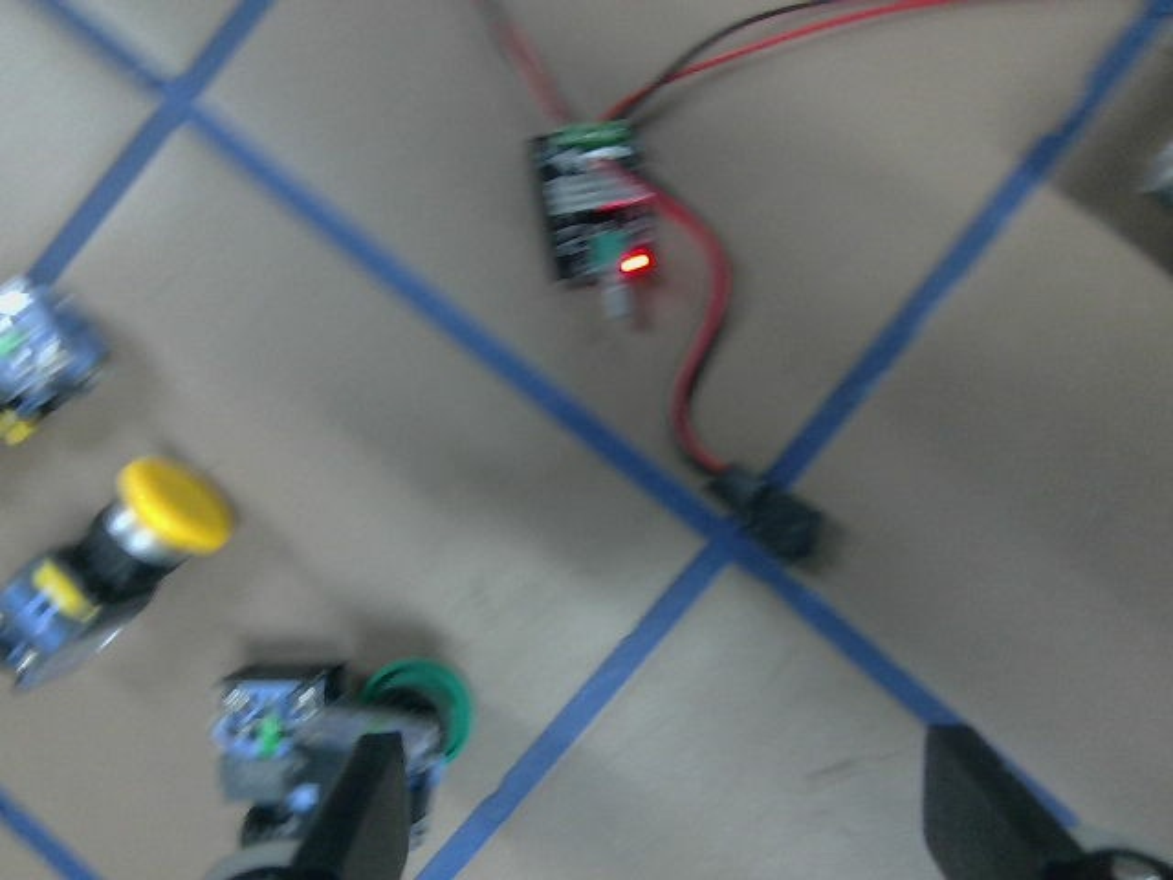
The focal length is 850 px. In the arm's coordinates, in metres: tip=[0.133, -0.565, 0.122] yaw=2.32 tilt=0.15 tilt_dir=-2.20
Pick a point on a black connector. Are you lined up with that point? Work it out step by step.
Black connector: at (783, 523)
Where the gripper would land: (643, 627)
Error right in the image: about 0.045 m
Error up in the image: about 0.034 m
Image right, in the arm's axes = (cos(yaw), sin(yaw)) = (cos(2.32), sin(2.32)) = (-0.681, 0.732)
Image up, in the arm's axes = (-sin(yaw), cos(yaw)) = (-0.732, -0.681)
Move = error right * image right + error up * image up = 0.045 * (-0.681, 0.732) + 0.034 * (-0.732, -0.681) = (-0.056, 0.010) m
Target = tip + move = (0.133, -0.565) + (-0.056, 0.010) = (0.077, -0.555) m
Length of the move = sqrt((-0.056)^2 + 0.010^2) = 0.057 m
Lined up (within 0.02 m)? 0.057 >= 0.02, so no
